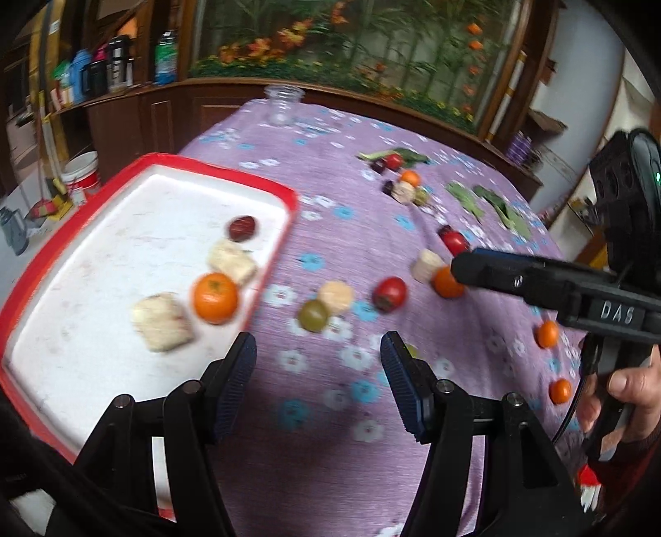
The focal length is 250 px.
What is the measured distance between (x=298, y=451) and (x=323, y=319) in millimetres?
96

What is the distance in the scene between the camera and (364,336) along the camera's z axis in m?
0.20

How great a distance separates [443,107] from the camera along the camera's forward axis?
1.15m

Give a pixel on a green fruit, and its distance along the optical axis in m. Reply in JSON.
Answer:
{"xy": [314, 315], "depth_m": 0.183}

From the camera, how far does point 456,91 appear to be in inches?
42.33

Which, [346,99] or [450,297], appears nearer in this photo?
[450,297]

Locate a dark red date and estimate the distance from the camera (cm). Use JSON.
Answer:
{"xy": [241, 228], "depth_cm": 21.7}

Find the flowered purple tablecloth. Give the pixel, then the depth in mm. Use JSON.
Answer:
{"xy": [351, 198], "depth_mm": 328}

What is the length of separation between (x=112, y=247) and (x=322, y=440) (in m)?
0.24

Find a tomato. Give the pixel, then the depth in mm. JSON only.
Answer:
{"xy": [389, 293], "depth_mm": 203}

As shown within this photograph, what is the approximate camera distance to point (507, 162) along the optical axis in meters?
1.17

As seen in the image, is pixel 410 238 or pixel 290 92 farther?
pixel 290 92

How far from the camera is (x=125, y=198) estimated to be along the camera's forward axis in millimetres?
223

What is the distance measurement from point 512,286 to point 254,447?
0.556 feet

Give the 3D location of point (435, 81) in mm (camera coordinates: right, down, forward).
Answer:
(681, -1095, 1054)

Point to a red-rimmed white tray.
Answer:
(82, 264)

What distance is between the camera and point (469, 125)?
1.19m

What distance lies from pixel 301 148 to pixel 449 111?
1.33 meters

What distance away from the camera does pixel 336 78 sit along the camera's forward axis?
106.5cm

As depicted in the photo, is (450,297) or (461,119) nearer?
(450,297)

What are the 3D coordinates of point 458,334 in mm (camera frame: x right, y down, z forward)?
(136, 62, 214)

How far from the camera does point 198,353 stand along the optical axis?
0.15 metres

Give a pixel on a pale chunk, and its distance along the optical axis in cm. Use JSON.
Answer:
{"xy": [336, 295], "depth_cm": 19.7}
